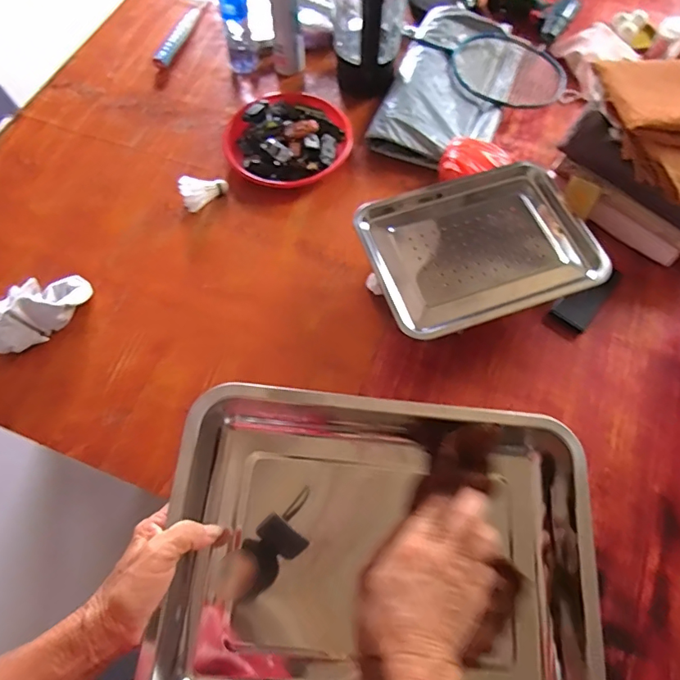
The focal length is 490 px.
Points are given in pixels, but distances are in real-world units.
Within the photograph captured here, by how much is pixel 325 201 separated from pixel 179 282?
0.314m

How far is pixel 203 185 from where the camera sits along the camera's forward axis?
928 millimetres

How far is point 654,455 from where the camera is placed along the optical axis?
0.731 meters

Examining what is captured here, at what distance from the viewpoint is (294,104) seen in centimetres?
100.9

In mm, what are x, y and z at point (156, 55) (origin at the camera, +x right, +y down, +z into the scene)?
(-410, -637, 1091)

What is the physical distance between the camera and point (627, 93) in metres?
0.784

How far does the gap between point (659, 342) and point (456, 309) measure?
0.370 meters

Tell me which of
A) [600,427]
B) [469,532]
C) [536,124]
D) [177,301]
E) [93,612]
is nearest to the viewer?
[93,612]

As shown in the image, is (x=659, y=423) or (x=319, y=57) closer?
(x=659, y=423)

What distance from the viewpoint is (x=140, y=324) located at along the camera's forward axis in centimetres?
82.8

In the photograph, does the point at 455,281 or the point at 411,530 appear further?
the point at 455,281

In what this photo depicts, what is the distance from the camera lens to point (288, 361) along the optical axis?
31.90 inches

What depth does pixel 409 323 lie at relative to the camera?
70.6 cm

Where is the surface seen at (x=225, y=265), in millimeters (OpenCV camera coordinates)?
(-208, -136, 886)

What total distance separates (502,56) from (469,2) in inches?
7.79

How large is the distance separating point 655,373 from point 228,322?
0.711m

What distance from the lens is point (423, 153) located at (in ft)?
3.186

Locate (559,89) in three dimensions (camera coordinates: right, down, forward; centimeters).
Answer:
(47.1, -53.8, 104.9)

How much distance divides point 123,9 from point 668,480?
61.18 inches

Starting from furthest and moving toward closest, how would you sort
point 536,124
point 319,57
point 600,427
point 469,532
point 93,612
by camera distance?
1. point 319,57
2. point 536,124
3. point 600,427
4. point 469,532
5. point 93,612

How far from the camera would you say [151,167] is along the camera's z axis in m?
0.997

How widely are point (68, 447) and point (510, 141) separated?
3.269ft

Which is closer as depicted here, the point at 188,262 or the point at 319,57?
the point at 188,262
